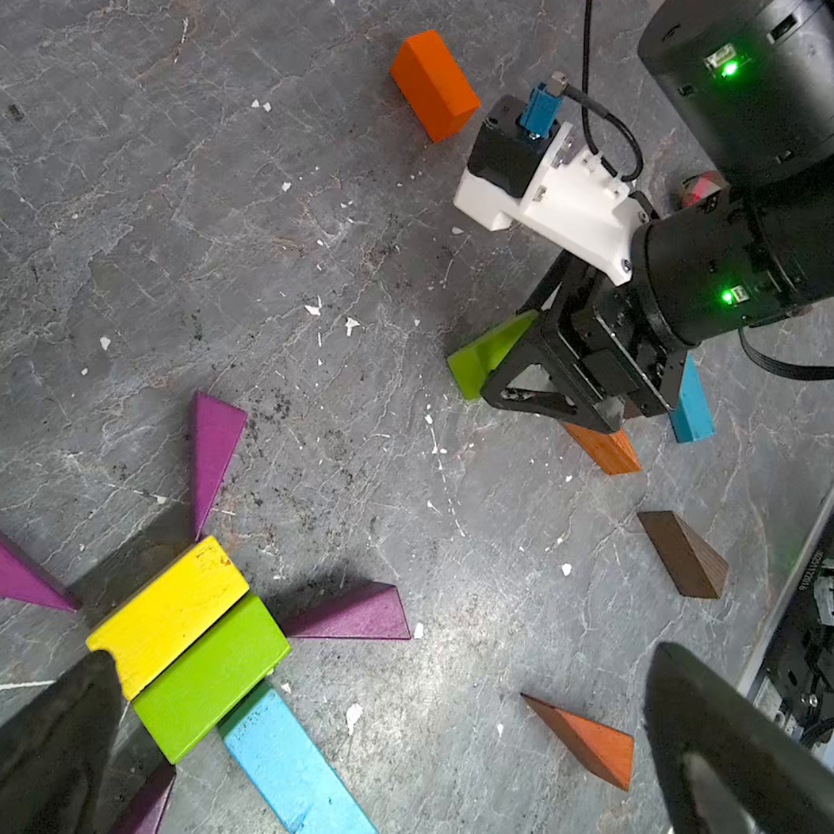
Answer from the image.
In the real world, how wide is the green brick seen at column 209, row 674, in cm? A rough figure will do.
3 cm.
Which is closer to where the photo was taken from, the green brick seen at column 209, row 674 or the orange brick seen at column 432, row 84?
The green brick.
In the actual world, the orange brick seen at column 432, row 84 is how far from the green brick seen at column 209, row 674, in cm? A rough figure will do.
35 cm.
